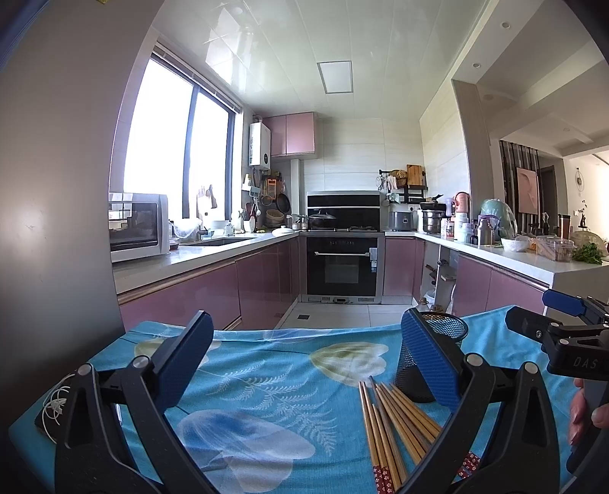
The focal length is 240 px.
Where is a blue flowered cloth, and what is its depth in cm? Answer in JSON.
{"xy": [267, 415], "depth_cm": 22.0}
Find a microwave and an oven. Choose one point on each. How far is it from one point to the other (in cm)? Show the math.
Microwave: at (138, 222), depth ≈ 70.7 cm
Oven: at (343, 265), depth ≈ 247.1 cm
Difference across the image ≈ 106.0 cm
Depth difference = 247.1 - 70.7 = 176.4 cm
Distance = √(difference across the image² + depth difference²) = √(106.0² + 176.4²) = 205.8 cm
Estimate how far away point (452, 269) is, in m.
1.453
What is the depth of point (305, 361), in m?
0.342
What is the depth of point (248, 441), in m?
0.176
